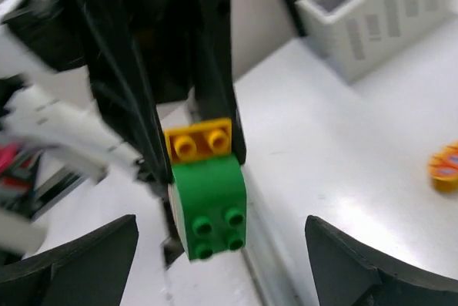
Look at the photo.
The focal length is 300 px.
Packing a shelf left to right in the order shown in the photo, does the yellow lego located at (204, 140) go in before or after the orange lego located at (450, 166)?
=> before
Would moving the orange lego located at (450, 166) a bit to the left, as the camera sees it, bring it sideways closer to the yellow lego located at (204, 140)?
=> yes
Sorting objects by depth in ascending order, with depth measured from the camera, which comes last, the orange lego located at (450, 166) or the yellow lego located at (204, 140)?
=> the orange lego
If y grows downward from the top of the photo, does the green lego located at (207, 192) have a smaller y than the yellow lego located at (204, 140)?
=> no
